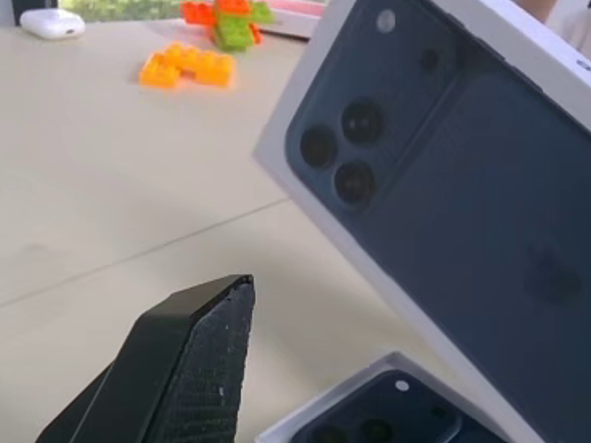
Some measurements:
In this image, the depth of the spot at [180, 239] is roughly 371 millimetres.
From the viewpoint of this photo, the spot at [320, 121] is 216 millimetres away.
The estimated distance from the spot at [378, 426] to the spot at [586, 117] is 154 millimetres.
